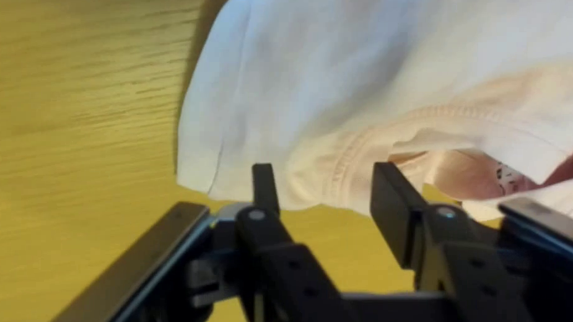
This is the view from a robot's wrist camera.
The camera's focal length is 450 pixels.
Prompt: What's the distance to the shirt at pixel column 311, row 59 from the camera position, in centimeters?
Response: 17.7

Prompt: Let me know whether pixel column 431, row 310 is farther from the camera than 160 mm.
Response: nope

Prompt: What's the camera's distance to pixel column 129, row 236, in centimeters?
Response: 26.1

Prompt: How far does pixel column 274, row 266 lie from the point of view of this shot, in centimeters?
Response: 9.6

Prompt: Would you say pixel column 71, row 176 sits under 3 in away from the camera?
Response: nope

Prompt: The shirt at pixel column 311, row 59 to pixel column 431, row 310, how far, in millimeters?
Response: 110

